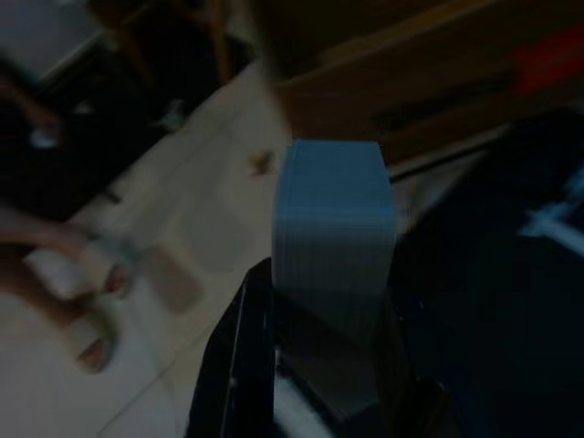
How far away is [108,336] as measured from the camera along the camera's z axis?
99.5 centimetres

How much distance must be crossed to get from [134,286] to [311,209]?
1123mm

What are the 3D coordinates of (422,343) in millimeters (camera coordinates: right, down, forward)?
(24, 24, 70)

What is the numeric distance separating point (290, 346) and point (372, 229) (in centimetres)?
4.2

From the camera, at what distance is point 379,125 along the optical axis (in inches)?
16.15

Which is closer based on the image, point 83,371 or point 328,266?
point 328,266

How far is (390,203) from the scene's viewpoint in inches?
2.98

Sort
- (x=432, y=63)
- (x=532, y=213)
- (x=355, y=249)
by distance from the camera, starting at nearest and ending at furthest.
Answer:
(x=355, y=249), (x=432, y=63), (x=532, y=213)

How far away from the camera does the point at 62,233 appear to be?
87.7cm

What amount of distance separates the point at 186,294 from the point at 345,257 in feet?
3.225

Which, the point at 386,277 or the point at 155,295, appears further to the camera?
the point at 155,295

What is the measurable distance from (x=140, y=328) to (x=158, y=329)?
0.059 m

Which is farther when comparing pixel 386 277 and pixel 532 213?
pixel 532 213

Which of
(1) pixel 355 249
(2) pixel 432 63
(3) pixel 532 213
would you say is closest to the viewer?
(1) pixel 355 249

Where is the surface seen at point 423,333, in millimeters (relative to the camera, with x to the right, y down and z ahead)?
(26, 23, 72)

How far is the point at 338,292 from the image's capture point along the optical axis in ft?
0.267

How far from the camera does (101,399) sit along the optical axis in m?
0.921

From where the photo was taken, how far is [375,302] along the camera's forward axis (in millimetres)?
82

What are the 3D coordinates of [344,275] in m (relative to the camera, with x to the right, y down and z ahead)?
(0.011, 0.013, 0.078)

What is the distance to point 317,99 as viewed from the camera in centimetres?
36.3

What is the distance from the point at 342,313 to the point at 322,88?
0.303 metres

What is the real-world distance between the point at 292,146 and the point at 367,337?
52 mm

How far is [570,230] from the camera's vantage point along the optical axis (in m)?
0.748
